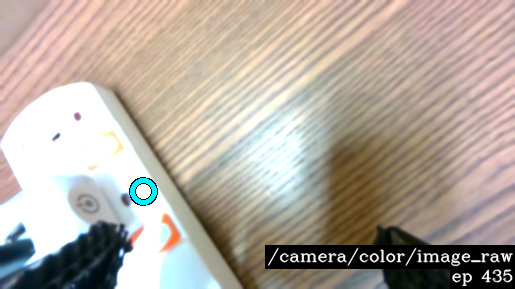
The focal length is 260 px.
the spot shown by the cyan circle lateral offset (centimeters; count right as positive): -5.5
